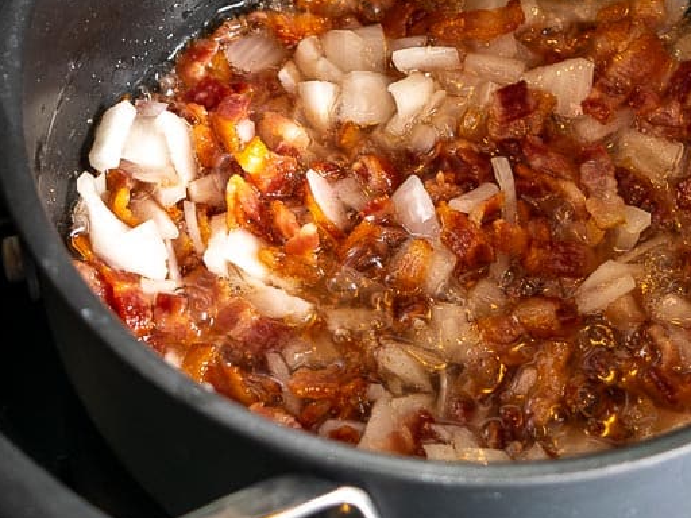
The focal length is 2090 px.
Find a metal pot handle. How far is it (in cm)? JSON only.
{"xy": [27, 482], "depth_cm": 38.1}
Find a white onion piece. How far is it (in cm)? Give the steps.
Pixel: (122, 236)
Endpoints: (76, 189), (165, 277)
Apparent size = sqrt((165 - 76)**2 + (277 - 189)**2) = 125 px
True size ~ 3.0 cm
Distance from the camera = focal length * true size / apparent size = 2090 * 3.0 / 125 = 50.2 cm
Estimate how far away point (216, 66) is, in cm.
54.4
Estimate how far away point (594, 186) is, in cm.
51.6
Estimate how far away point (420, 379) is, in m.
0.48
